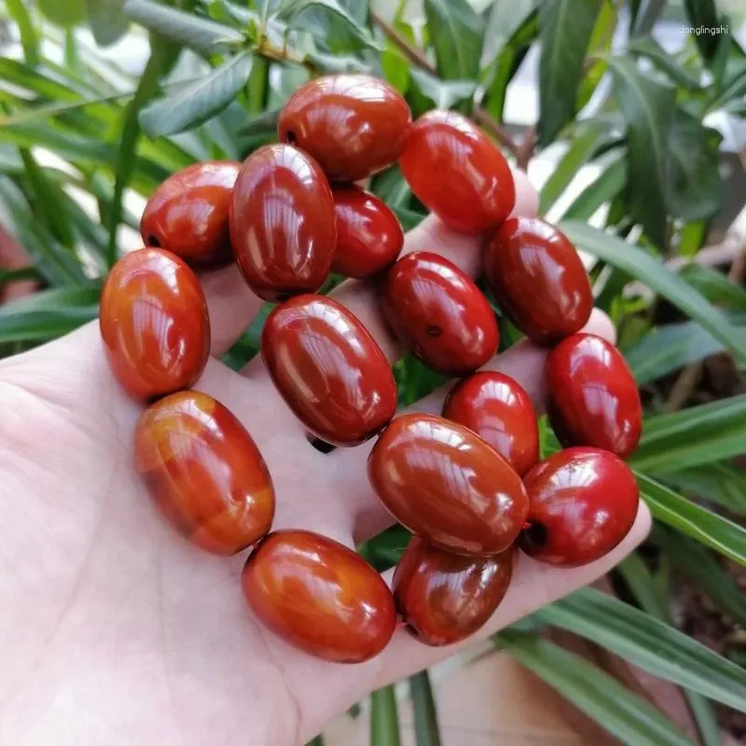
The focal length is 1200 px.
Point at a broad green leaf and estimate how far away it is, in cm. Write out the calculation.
Location: (644, 143)
Opposite edges: (629, 59), (659, 247)
Size in pixels = √((659 - 629)² + (247 - 59)²) = 190 px
True size ≈ 7.0 cm
Distance from the camera = focal length × true size / size in pixels = 1200 × 7.0 / 190 = 44.2 cm
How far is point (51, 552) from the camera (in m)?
0.364
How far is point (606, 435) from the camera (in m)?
0.394
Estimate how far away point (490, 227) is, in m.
0.423
